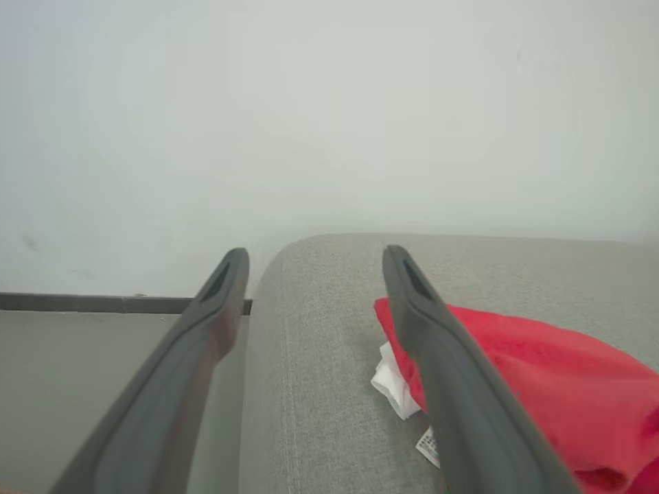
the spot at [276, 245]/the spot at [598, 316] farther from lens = the spot at [276, 245]
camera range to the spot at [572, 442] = 140mm
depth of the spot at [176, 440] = 59mm
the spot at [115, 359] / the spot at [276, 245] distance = 415mm
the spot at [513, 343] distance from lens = 237mm
